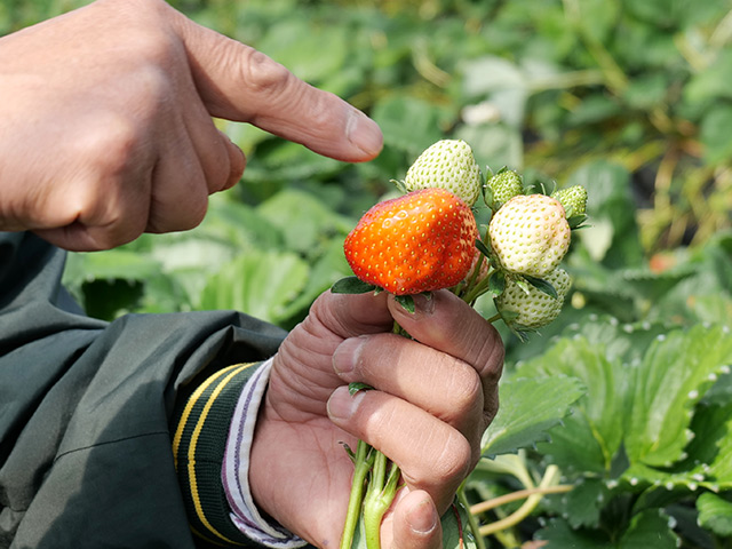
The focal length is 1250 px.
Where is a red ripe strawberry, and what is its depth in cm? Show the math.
Location: (414, 243)
Edge pixels: (347, 259), (476, 227)
Size in the image = √((476 − 347)² + (259 − 227)²) = 133 px
Real size ≈ 4.7 cm
Depth = focal length × real size ÷ size in the image = 1250 × 4.7 ÷ 133 = 44.2 cm
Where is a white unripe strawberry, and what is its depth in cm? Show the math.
Location: (530, 235)
Edge pixels: (522, 273), (538, 195)
Size in the image = √((538 − 522)² + (273 − 195)²) = 80 px
Real size ≈ 2.8 cm
Depth = focal length × real size ÷ size in the image = 1250 × 2.8 ÷ 80 = 43.8 cm
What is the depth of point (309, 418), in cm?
56.7
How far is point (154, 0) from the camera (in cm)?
45.0
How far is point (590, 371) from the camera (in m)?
0.623
